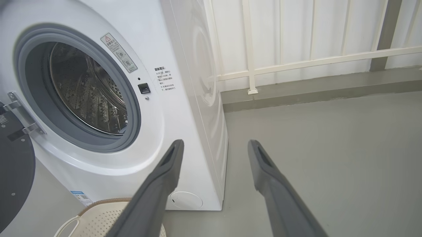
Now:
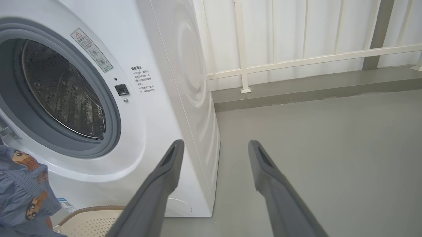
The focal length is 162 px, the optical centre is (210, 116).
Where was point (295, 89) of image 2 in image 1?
[302, 90]
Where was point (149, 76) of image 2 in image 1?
[170, 76]
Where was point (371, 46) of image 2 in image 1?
[378, 48]
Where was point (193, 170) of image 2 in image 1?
[206, 164]
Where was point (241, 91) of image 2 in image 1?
[248, 92]
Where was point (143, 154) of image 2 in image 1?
[160, 148]
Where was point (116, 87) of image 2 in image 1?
[139, 85]
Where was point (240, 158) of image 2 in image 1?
[248, 157]
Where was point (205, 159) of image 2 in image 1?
[216, 155]
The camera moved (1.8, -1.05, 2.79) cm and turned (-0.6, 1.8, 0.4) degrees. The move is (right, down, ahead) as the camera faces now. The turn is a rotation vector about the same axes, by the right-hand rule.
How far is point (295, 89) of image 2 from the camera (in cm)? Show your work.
In image 1: (302, 90)
Lens distortion: small
With the camera's turn undone = (302, 90) rotated by (0.6, -1.8, -0.4) degrees = (295, 88)
Disparity in y = 88 − 89 = -1 px, too small to triangulate
Estimated depth ≈ 96.8 cm
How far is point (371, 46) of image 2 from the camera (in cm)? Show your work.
In image 1: (378, 48)
Lens distortion: too large to triangulate
Estimated depth ≈ 89.7 cm
